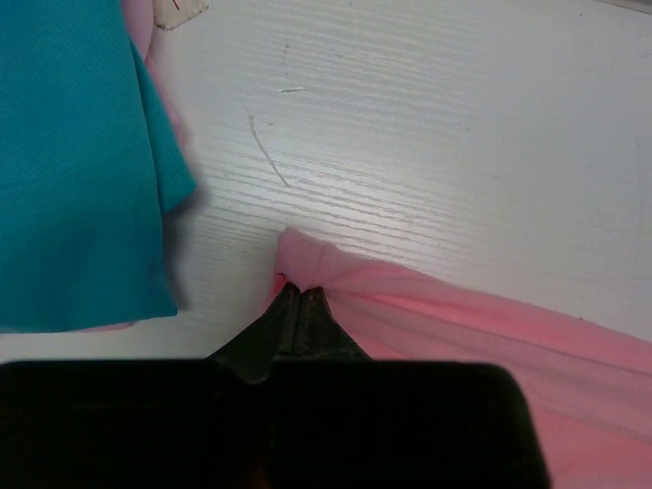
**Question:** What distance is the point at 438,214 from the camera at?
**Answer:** Somewhere near 0.205 m.

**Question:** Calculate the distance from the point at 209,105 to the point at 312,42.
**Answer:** approx 0.060 m

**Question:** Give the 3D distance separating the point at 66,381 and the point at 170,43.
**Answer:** That's roughly 0.201 m.

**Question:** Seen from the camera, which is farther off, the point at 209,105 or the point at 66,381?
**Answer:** The point at 209,105, I'd say.

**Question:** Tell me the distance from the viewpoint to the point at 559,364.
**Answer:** The camera is 0.212 m from the point at 559,364.

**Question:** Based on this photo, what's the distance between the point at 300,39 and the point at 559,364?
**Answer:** Looks like 0.216 m.

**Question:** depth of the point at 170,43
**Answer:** Somewhere near 0.193 m.

